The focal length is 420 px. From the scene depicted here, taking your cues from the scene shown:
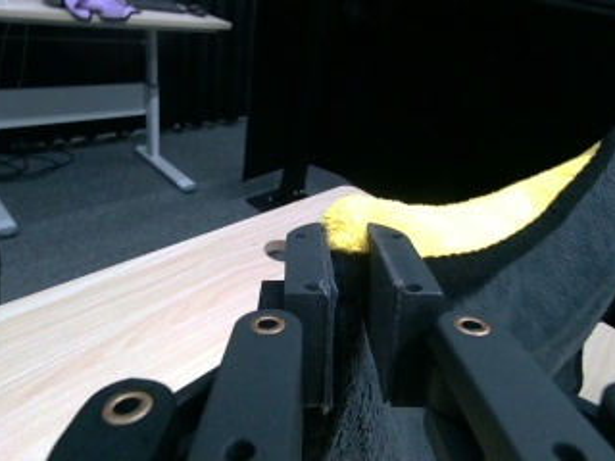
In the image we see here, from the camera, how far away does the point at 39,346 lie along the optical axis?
37.1 cm

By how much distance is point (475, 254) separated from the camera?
14.0cm

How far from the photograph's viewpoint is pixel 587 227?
16.5 centimetres

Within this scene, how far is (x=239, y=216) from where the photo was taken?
1911mm

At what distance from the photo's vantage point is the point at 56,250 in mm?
1504

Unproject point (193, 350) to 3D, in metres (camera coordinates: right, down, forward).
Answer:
(-0.109, 0.114, 0.396)

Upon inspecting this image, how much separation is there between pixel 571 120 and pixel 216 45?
2.295 m

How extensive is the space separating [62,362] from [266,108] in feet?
4.700

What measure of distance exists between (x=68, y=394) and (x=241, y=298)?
18.6 cm

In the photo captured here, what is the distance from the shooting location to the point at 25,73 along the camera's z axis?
1.831m

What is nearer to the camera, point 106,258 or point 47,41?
point 106,258

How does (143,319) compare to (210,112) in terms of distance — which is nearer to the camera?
(143,319)

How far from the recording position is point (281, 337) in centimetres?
6.7

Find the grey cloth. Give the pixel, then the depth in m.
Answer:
[516,289], 0.150 m

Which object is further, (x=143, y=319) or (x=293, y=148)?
(x=293, y=148)

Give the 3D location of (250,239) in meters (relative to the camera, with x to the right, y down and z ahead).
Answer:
(-0.077, 0.012, 0.567)

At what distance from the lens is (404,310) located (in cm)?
7.5

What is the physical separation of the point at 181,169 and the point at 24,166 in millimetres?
715
